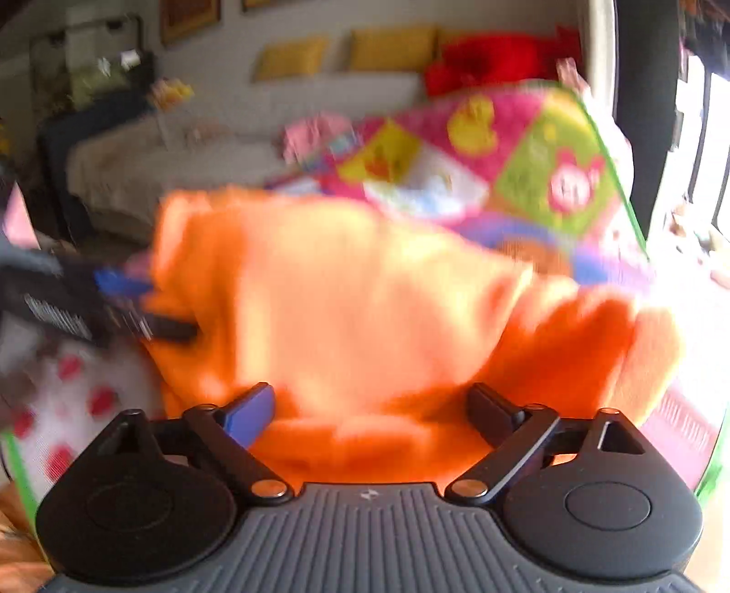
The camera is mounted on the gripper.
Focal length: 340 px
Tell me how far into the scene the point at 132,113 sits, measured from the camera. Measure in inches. About 64.8 in
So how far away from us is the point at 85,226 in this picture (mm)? About 1598 mm
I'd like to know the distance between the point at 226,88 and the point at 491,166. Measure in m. About 1.827 m
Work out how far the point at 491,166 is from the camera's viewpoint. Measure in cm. About 56.2 cm
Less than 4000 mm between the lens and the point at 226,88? Yes
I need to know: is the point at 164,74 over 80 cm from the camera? Yes
